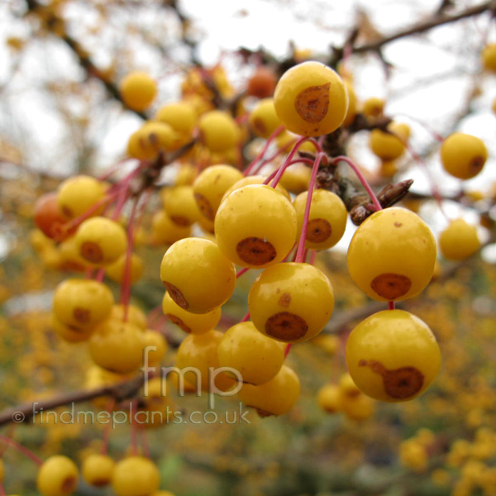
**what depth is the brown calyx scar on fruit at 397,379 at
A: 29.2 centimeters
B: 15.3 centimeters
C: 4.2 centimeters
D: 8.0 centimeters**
D: 8.0 centimeters

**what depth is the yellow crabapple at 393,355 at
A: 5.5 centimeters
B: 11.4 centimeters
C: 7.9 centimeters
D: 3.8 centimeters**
C: 7.9 centimeters

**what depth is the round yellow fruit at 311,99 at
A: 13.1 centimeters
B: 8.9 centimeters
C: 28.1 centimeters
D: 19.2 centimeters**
B: 8.9 centimeters

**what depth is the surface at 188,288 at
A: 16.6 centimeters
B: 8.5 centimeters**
B: 8.5 centimeters

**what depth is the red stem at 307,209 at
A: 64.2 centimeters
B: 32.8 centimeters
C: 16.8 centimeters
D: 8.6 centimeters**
D: 8.6 centimeters

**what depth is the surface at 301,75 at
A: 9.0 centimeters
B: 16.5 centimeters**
A: 9.0 centimeters

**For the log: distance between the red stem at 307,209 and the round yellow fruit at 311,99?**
1.6 centimeters

